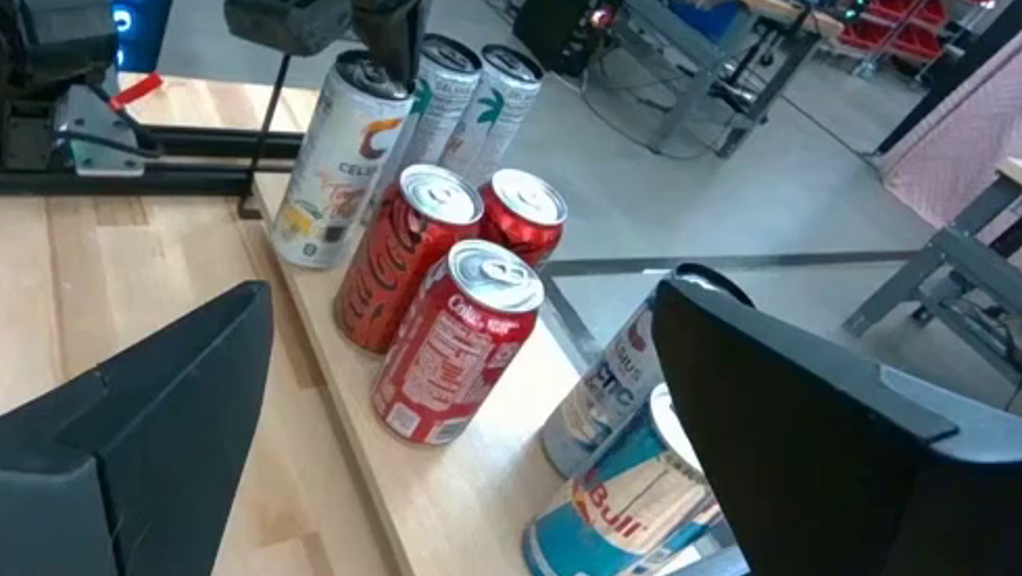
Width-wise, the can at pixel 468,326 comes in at 0.06 meters.
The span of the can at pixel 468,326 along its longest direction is 0.13 meters.
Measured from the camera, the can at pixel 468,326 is 0.36 meters away.
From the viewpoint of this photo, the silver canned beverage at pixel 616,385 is 0.40 meters away.
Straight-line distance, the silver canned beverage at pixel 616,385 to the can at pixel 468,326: 0.11 meters.
